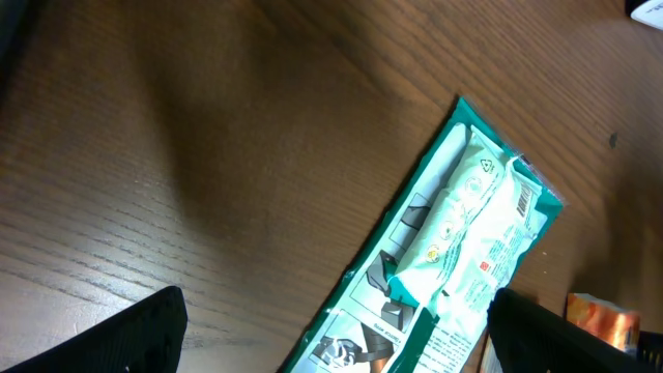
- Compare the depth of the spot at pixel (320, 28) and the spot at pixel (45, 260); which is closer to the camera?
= spot at pixel (45, 260)
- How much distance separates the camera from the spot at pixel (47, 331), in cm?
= 17.0
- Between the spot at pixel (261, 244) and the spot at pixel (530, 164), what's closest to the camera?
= spot at pixel (261, 244)
